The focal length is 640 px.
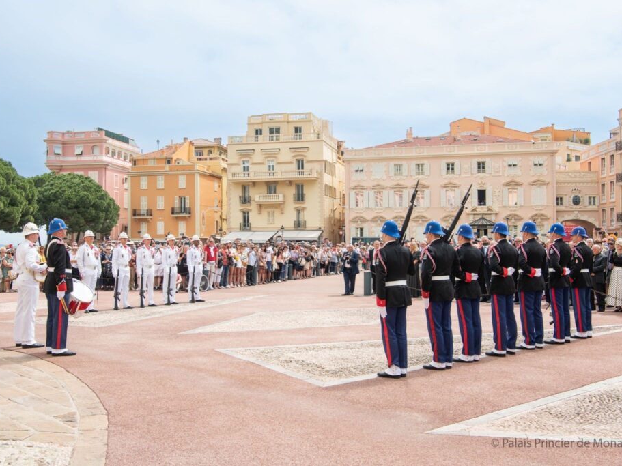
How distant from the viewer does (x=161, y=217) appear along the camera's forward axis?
73116 millimetres

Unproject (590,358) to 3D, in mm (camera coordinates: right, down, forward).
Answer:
(4062, 1827, 9248)

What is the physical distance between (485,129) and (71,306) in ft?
234

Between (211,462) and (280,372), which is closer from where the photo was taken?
(211,462)

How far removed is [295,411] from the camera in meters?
6.54

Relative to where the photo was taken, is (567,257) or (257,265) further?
(257,265)

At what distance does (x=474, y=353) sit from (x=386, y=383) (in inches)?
82.4

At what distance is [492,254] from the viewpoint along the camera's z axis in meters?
10.0

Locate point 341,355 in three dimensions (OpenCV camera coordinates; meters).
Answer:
(0.45, 1.83, 9.58)

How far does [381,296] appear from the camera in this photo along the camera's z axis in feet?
26.9

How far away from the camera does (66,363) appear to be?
907 cm

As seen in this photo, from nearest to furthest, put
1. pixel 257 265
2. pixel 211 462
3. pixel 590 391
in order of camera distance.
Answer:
pixel 211 462
pixel 590 391
pixel 257 265

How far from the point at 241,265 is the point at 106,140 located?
2230 inches

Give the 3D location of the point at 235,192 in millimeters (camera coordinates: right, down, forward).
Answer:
(-8400, -4467, 70902)

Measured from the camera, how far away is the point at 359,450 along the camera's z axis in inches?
211

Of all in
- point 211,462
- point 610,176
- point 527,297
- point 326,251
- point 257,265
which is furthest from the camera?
point 610,176

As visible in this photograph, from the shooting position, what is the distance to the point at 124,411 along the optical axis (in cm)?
658

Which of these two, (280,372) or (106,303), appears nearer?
(280,372)

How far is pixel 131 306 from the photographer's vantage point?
18.0 metres

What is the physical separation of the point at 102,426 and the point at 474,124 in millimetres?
74826

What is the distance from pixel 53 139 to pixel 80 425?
261ft

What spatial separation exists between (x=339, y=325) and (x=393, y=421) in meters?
7.04

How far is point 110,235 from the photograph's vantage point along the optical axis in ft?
242
